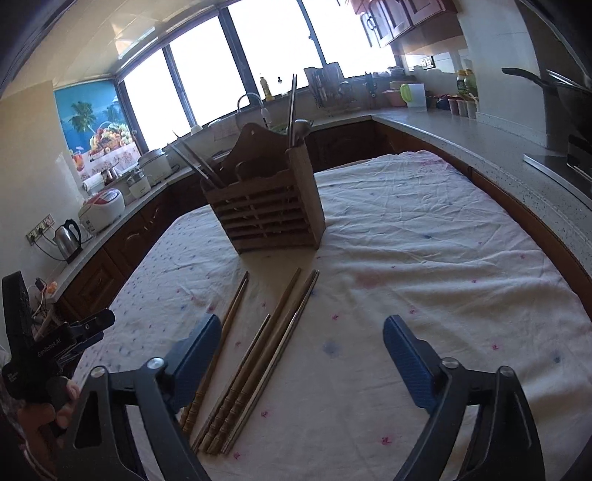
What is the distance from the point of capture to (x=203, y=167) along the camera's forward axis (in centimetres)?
30.2

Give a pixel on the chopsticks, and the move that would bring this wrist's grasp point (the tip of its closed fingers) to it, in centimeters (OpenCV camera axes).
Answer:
(255, 355), offset (-4.4, 6.2, 7.2)

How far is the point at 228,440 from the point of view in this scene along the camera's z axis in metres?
0.135

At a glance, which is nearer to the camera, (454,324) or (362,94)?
(454,324)

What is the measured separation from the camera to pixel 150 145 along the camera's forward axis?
185.5 cm

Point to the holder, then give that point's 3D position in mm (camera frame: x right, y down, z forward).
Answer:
(268, 207), at (-41, -60, 292)

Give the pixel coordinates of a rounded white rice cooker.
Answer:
(102, 211)

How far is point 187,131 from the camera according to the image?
180.1cm

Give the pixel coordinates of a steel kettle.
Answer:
(69, 237)

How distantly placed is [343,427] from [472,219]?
30.5 centimetres

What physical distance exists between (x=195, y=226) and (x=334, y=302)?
450mm

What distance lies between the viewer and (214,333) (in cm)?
9.8

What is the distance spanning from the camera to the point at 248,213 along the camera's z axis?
1.008 feet

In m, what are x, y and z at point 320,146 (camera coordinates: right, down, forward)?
(0.117, -0.618, 1.205)

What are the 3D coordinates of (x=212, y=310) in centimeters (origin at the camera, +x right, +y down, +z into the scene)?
(-11.3, 7.3, 27.3)

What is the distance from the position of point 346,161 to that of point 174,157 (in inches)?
63.43

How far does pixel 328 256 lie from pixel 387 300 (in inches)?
4.16

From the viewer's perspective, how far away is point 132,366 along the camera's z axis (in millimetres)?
222

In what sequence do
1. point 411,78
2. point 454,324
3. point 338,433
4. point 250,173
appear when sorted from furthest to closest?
point 411,78, point 250,173, point 454,324, point 338,433

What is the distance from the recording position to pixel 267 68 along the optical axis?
4.712ft

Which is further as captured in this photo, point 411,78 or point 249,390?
point 411,78
